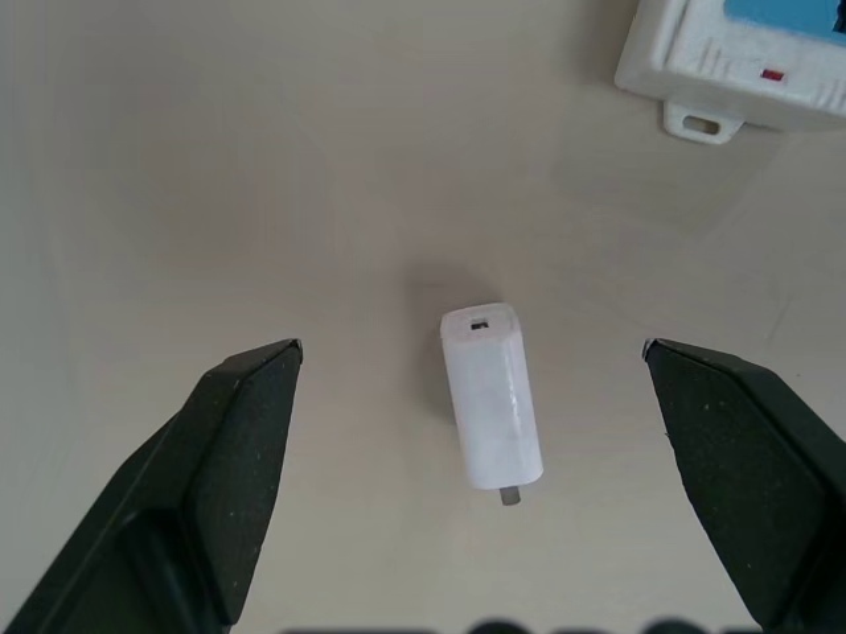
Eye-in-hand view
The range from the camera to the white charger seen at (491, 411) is 14.3 cm.
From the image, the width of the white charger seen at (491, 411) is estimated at 2.2 cm.
